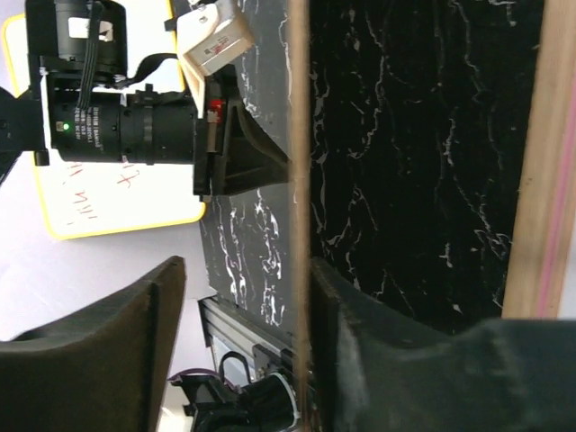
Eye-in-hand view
What is the depth value of the point at <64, 67>? In cm, please.
Answer:
roughly 27.0 cm
What is the depth value of the point at <228, 214>? In cm, please.
Answer:
roughly 55.9 cm
Quick one: depth of the point at <414, 226>? In cm, please.
Answer:
roughly 27.5 cm
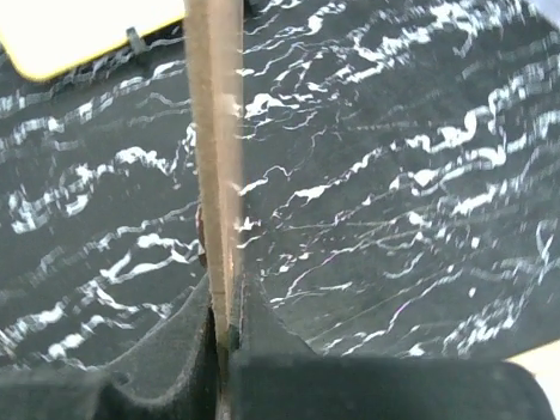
What is the depth value of the point at <330, 231>? In cm, please.
Answer:
roughly 48.1 cm
What is the depth value of the point at <109, 0>? In cm, please.
Answer:
roughly 57.8 cm
Quick one: depth of the point at <189, 125>? In cm, please.
Answer:
roughly 55.4 cm
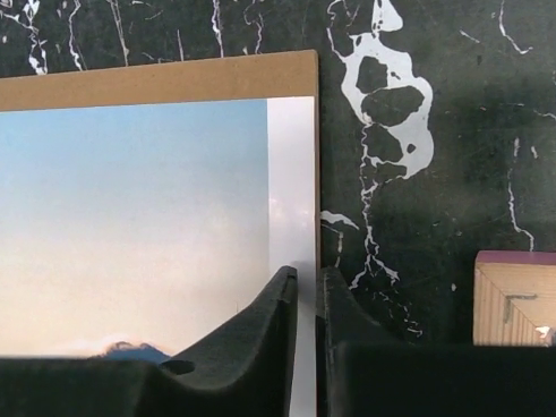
What is the depth value of the point at <345, 393>? In cm, please.
Answer:
roughly 3.3 cm
What is the depth value of the point at <78, 147>? In cm, please.
Answer:
roughly 18.9 cm
Quick one: depth of the point at <447, 309>? In cm, please.
Answer:
roughly 13.8 cm
